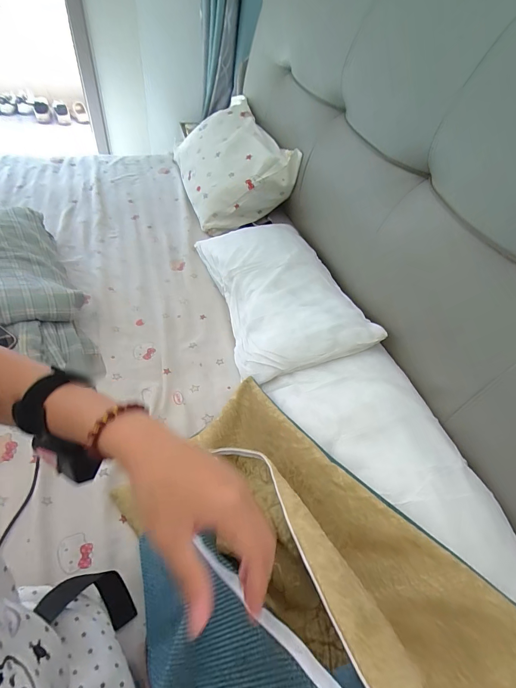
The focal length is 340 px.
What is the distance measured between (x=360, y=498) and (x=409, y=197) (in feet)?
1.828

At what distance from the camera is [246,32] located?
4.754 feet

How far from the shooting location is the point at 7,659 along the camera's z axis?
20.8 centimetres

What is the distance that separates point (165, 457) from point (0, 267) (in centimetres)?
71.3

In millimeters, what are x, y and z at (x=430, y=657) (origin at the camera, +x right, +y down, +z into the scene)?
(208, 378, 414)

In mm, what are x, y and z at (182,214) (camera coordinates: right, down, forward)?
(-241, -414, 1091)

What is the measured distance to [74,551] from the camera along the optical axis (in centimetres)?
51.0

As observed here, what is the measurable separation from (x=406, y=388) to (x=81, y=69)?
233.6 cm

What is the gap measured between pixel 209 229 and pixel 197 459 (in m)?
0.908

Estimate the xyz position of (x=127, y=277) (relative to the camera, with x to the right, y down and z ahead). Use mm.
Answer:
(-348, -176, 912)

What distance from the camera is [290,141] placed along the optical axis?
48.09 inches

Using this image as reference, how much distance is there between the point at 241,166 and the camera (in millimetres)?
988

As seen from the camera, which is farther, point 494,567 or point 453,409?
point 453,409

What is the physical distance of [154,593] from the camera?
43.7 centimetres

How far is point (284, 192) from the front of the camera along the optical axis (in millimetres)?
1028

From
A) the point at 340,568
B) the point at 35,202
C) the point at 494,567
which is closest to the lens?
the point at 340,568

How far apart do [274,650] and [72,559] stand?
40.0cm

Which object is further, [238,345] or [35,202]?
[35,202]

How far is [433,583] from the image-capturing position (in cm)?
44.1

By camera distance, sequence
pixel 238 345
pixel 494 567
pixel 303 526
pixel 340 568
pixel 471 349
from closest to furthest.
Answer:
1. pixel 340 568
2. pixel 303 526
3. pixel 494 567
4. pixel 471 349
5. pixel 238 345

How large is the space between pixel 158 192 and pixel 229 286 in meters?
0.546

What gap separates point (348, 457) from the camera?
56.8 centimetres

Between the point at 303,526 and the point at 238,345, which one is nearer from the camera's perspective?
the point at 303,526
